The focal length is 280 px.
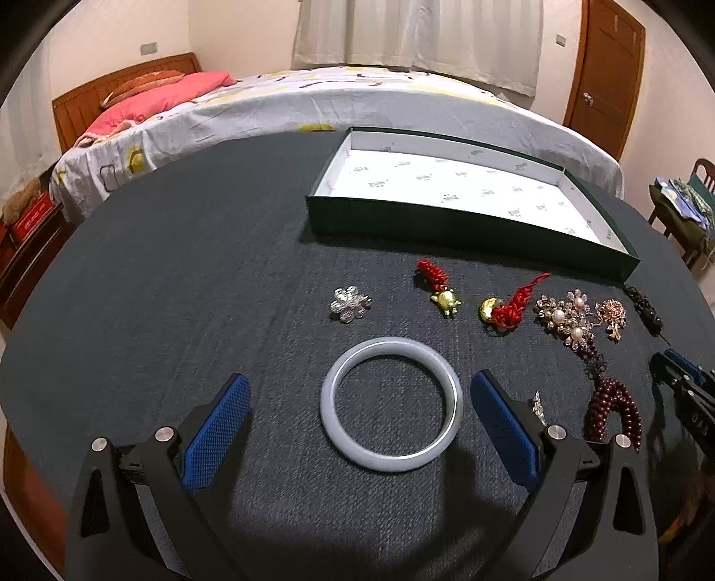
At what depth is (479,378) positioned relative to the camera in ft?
0.333

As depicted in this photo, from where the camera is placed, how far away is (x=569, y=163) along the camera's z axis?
18.05 inches

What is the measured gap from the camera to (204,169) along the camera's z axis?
0.338m

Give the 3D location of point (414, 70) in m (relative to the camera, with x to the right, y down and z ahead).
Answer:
(0.354, -1.482, 1.297)

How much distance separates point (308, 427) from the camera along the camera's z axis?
118 mm

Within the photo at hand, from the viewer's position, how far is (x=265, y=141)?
42.5cm

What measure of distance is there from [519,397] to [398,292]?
99 millimetres

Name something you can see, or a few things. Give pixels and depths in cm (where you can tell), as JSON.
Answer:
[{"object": "red-knotted gold charm", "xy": [440, 286], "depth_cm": 17.0}, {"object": "table", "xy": [178, 277], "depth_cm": 18.2}, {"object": "white bangle", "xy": [389, 405]}, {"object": "silver flower brooch", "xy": [350, 304], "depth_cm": 15.7}, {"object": "pearl cluster necklace", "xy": [565, 315]}]

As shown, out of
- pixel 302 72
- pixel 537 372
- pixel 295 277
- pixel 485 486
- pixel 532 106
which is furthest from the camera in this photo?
pixel 532 106

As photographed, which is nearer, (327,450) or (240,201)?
(327,450)

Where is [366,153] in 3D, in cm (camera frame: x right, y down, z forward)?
(0.7, -19.0, 32.4)

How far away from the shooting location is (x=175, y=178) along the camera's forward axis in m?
0.328

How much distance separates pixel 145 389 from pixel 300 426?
3.98 inches

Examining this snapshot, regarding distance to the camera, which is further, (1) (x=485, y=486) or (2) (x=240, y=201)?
(2) (x=240, y=201)

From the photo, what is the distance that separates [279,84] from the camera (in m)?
0.645

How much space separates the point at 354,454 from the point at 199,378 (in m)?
0.094

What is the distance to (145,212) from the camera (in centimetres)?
26.0

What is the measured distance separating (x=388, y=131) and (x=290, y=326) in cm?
29.7
